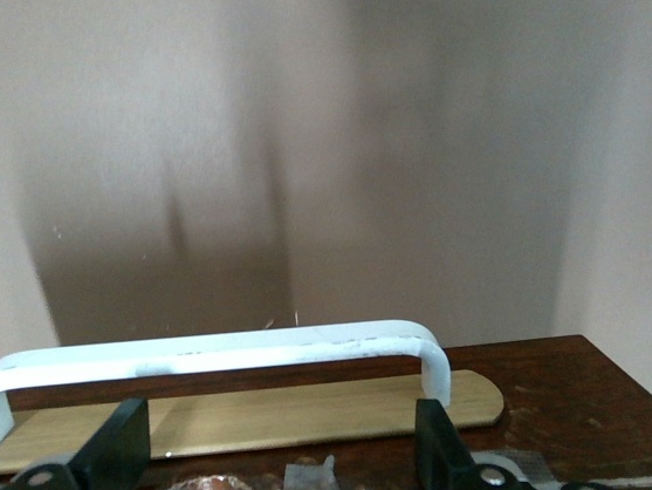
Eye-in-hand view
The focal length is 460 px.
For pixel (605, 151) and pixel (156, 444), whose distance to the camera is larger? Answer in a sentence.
Between pixel (605, 151) and pixel (156, 444), the greater distance from the camera belongs to pixel (605, 151).
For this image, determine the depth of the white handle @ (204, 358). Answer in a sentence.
From the viewpoint of this photo, the white handle @ (204, 358) is 15.7 cm away.
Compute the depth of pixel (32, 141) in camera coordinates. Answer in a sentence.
The image puts pixel (32, 141) at a depth of 26.4 cm.
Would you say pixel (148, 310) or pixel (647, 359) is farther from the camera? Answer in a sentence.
Given pixel (148, 310) and pixel (647, 359), the farther one from the lens is pixel (647, 359).
